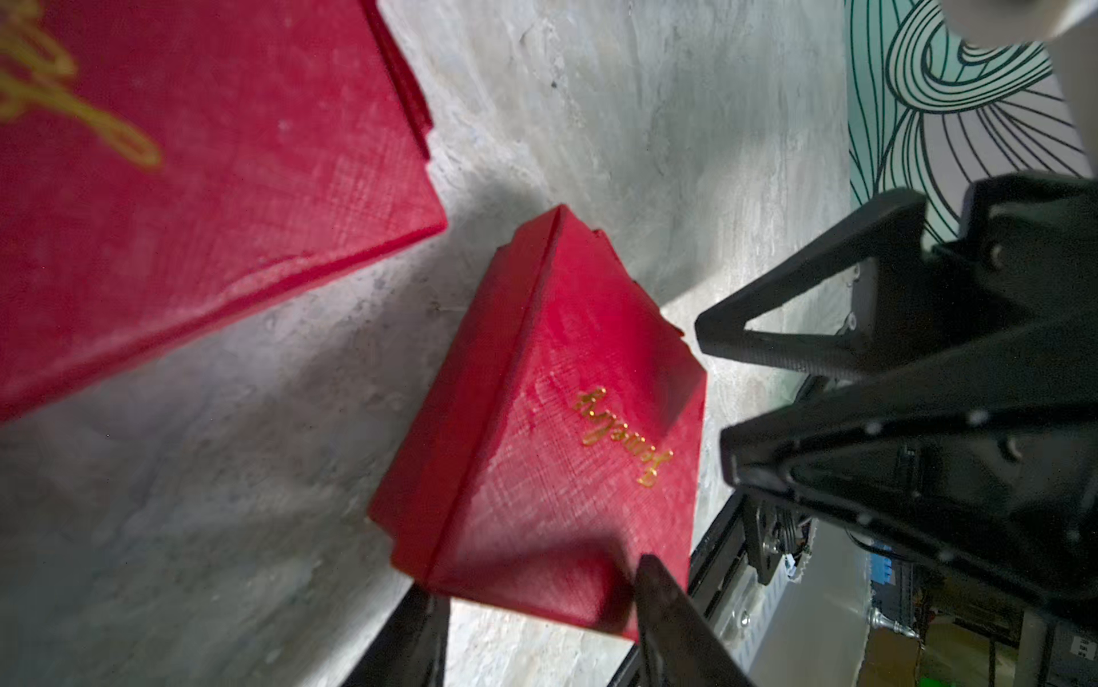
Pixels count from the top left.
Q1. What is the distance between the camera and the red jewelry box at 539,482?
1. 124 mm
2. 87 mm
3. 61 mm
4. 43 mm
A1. 2. 87 mm

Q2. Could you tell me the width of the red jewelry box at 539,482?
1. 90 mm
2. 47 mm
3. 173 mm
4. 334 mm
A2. 1. 90 mm

